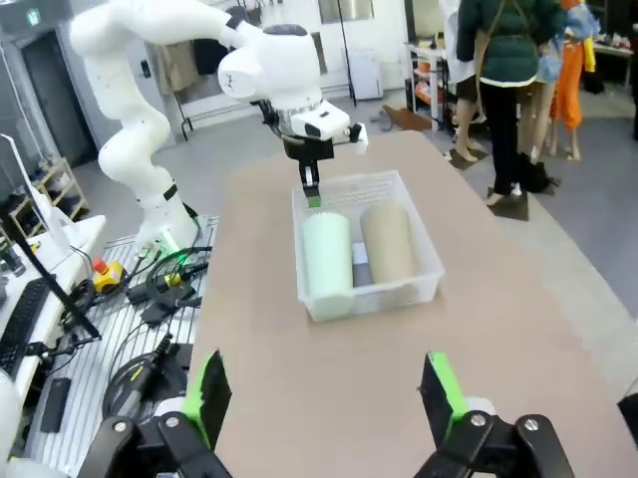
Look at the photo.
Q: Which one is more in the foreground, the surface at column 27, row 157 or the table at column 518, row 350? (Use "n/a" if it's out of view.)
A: The table at column 518, row 350.
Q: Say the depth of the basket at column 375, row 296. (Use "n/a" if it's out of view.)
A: Approximately 517 millimetres.
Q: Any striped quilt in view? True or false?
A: False.
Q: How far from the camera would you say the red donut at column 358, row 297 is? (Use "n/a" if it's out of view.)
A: n/a
